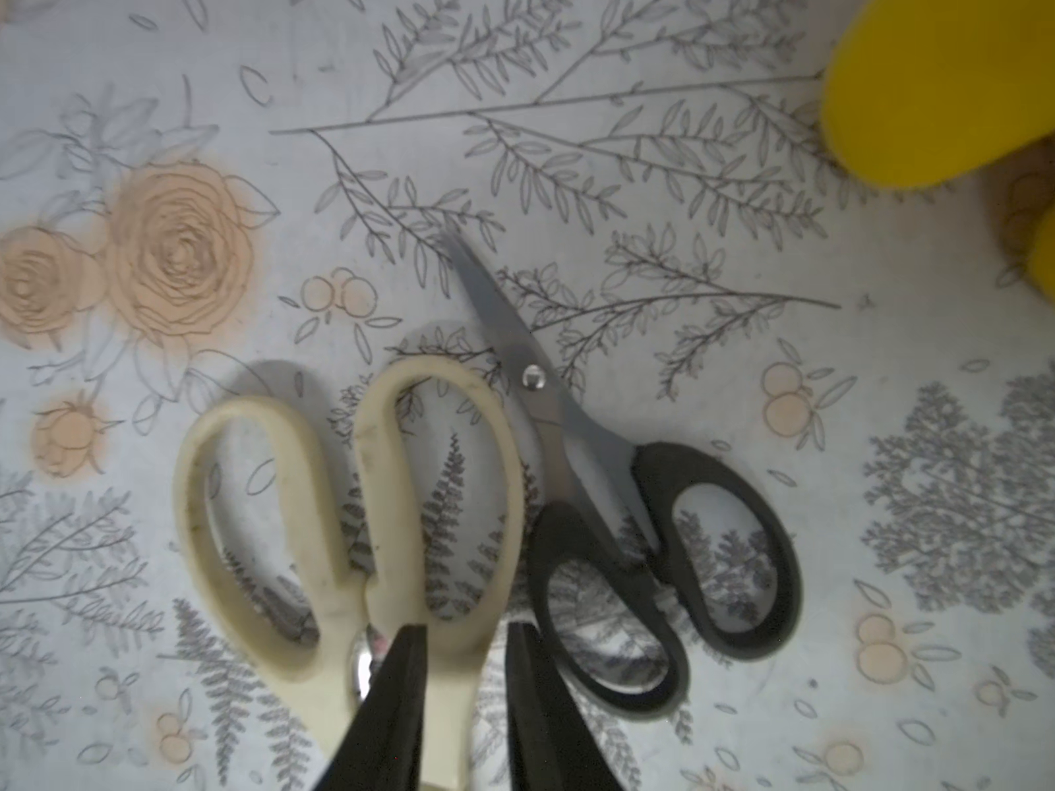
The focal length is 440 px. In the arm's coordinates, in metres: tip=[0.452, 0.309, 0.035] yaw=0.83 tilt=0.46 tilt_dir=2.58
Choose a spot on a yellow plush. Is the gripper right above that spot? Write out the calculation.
Yellow plush: pixel (953, 80)
Spot straight below the gripper: (471, 626)
Error right in the image ≈ 0.082 m
Error up in the image ≈ 0.100 m
Image right, in the arm's axes = (cos(yaw), sin(yaw)) = (cos(0.83), sin(0.83)) = (0.675, 0.738)
Image up, in the arm's axes = (-sin(yaw), cos(yaw)) = (-0.738, 0.675)
Move = error right × image right + error up × image up = 0.082 × (0.675, 0.738) + 0.100 × (-0.738, 0.675) = (-0.018, 0.128) m
Target = tip + move = (0.452, 0.309) + (-0.018, 0.128) = (0.434, 0.437) m
Distance to move = √((-0.018)² + 0.128²) = 0.129 m
Lined up (within 0.02 m)? 0.129 ≥ 0.02, so no
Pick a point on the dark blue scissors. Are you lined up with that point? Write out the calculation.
Dark blue scissors: pixel (653, 470)
Spot straight below the gripper: (471, 626)
Error right in the image ≈ 0.042 m
Error up in the image ≈ 0.034 m
Image right, in the arm's axes = (cos(yaw), sin(yaw)) = (cos(0.83), sin(0.83)) = (0.675, 0.738)
Image up, in the arm's axes = (-sin(yaw), cos(yaw)) = (-0.738, 0.675)
Move = error right × image right + error up × image up = 0.042 × (0.675, 0.738) + 0.034 × (-0.738, 0.675) = (0.003, 0.054) m
Target = tip + move = (0.452, 0.309) + (0.003, 0.054) = (0.455, 0.363) m
Distance to move = √(0.003² + 0.054²) = 0.054 m
Lined up (within 0.02 m)? 0.054 ≥ 0.02, so no
